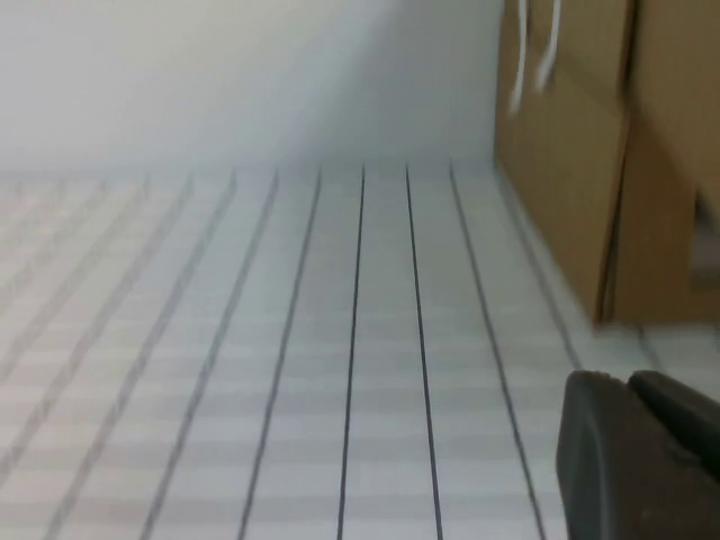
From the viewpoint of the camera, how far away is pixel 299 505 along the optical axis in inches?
12.95

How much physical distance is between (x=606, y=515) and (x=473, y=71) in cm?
65.0

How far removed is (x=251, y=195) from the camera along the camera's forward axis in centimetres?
65.7

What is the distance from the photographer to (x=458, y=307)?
465 mm

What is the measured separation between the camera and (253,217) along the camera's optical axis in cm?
61.3

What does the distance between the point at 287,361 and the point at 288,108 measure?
344mm

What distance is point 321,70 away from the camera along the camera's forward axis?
2.203 ft

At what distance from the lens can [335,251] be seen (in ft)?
1.79

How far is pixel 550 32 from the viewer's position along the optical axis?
19.44 inches

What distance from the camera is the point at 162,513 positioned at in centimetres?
33.0

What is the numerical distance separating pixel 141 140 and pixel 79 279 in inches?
8.58

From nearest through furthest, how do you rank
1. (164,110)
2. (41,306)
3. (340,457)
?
(340,457), (41,306), (164,110)

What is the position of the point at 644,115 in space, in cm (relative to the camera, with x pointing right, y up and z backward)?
(15.5, 8.9, -37.9)

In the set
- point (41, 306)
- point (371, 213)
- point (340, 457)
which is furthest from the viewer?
point (371, 213)

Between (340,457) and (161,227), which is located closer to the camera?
(340,457)

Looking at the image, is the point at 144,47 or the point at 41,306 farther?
the point at 144,47

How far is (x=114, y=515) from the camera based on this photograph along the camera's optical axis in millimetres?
331

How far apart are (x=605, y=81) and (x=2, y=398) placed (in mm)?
400

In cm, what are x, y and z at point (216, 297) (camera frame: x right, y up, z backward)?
(-10.6, -1.5, -49.6)

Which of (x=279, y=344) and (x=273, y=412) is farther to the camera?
(x=279, y=344)

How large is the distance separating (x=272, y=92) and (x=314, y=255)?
22.1 centimetres

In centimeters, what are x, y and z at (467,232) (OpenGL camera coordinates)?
(8.6, 3.7, -55.9)

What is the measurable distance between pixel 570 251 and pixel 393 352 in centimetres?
15.2
